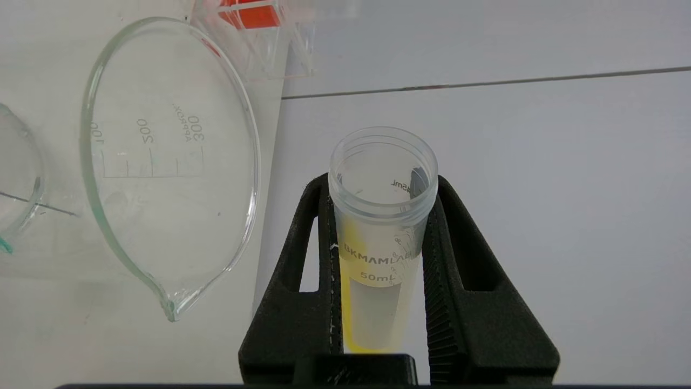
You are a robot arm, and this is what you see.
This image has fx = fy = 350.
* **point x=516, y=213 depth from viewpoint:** 34.8 centimeters.
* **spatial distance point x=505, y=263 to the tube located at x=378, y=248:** 27.2 centimeters.
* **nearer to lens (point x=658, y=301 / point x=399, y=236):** Point x=399, y=236.
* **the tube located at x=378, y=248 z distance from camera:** 10.8 centimeters.
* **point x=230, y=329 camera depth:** 31.6 centimeters.
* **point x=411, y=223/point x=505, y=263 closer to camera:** Point x=411, y=223.
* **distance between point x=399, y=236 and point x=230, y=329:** 26.6 centimeters.
